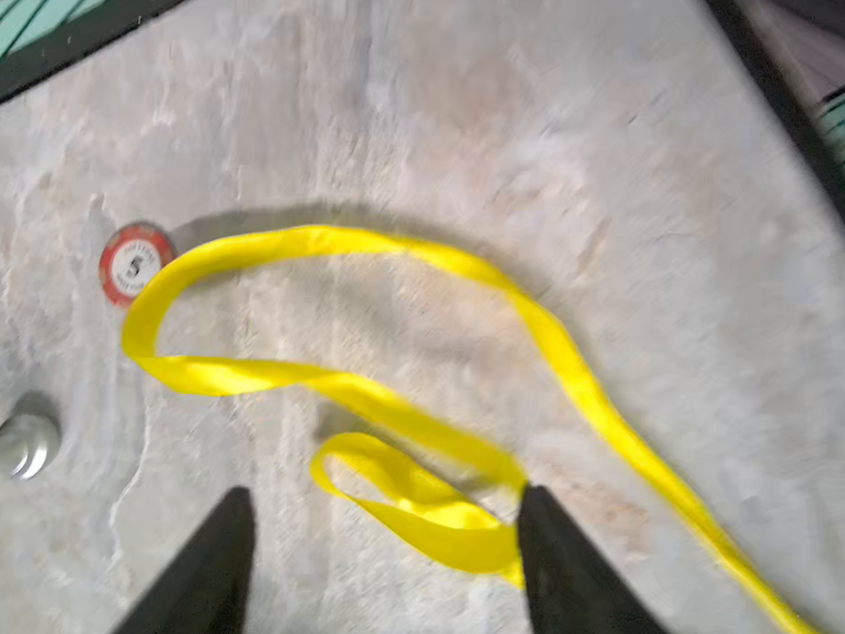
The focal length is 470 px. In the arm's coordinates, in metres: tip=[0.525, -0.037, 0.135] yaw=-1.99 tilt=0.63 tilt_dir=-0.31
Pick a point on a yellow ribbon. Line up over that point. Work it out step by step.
Yellow ribbon: at (344, 382)
Where the gripper would land: (397, 409)
Gap right in the picture ≈ -0.025 m
Gap up in the picture ≈ 0.011 m
Picture right, in the arm's axes = (cos(yaw), sin(yaw)) = (cos(-1.99), sin(-1.99)) = (-0.407, -0.913)
Picture up, in the arm's axes = (-sin(yaw), cos(yaw)) = (0.913, -0.407)
Move = gap right × picture right + gap up × picture up = -0.025 × (-0.407, -0.913) + 0.011 × (0.913, -0.407) = (0.020, 0.018) m
New position = tip + move = (0.525, -0.037) + (0.020, 0.018) = (0.545, -0.019) m
Length of the move = √(0.020² + 0.018²) = 0.027 m
Lined up already (within 0.02 m)? 0.027 ≥ 0.02, so no
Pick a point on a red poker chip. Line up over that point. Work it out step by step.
Red poker chip: at (134, 265)
Where the gripper would land: (397, 409)
Gap right in the picture ≈ -0.137 m
Gap up in the picture ≈ 0.064 m
Picture right, in the arm's axes = (cos(yaw), sin(yaw)) = (cos(-1.99), sin(-1.99)) = (-0.407, -0.913)
Picture up, in the arm's axes = (-sin(yaw), cos(yaw)) = (0.913, -0.407)
Move = gap right × picture right + gap up × picture up = -0.137 × (-0.407, -0.913) + 0.064 × (0.913, -0.407) = (0.114, 0.099) m
New position = tip + move = (0.525, -0.037) + (0.114, 0.099) = (0.639, 0.062) m
Length of the move = √(0.114² + 0.099²) = 0.151 m
Lined up already (within 0.02 m)? 0.151 ≥ 0.02, so no
